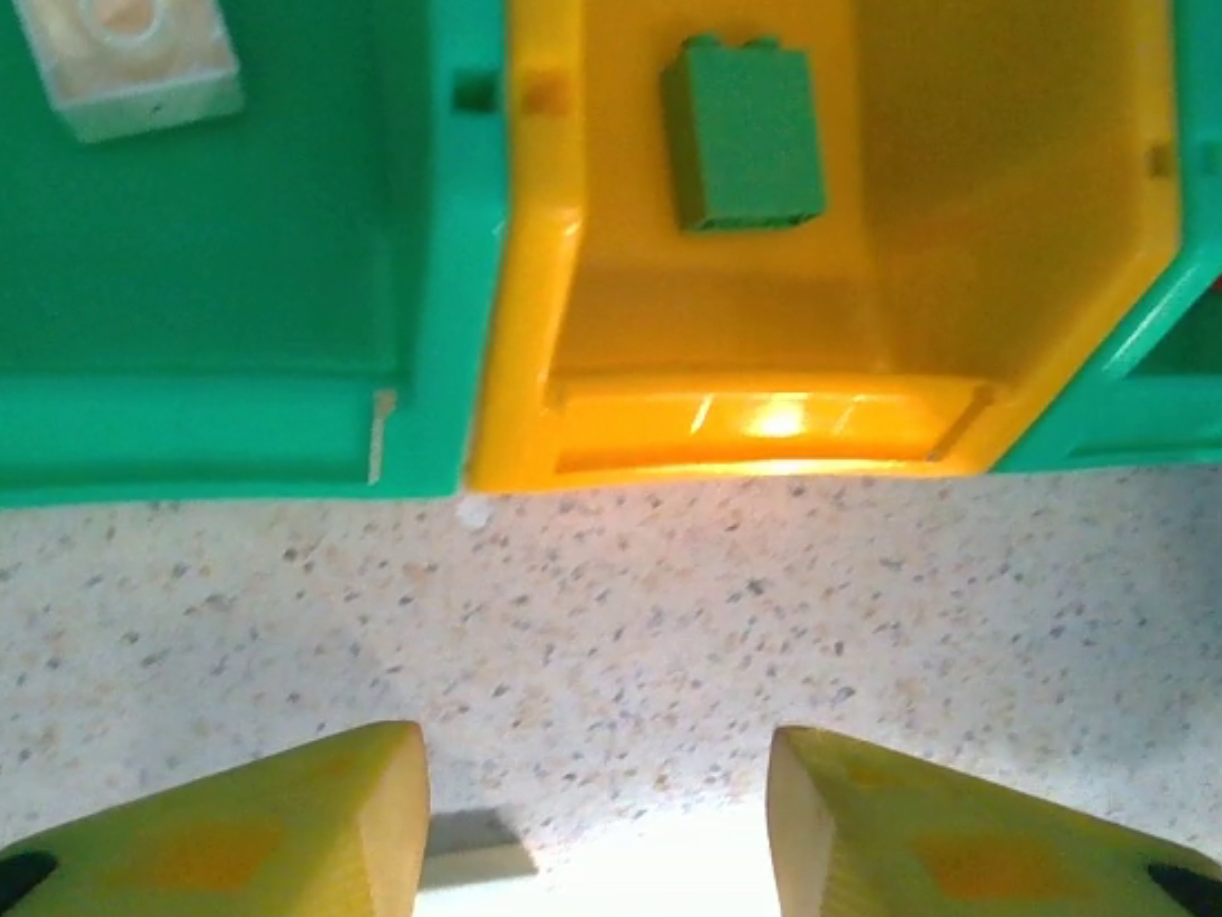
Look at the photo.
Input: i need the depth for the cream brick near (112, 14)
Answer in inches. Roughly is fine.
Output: approximately 6 inches
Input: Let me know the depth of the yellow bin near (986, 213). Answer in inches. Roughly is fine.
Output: approximately 8 inches
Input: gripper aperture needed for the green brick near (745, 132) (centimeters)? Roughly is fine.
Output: approximately 3 centimeters
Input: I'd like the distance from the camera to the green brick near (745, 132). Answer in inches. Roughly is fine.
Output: approximately 8 inches
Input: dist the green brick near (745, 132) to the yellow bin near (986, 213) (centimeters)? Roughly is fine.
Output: approximately 6 centimeters
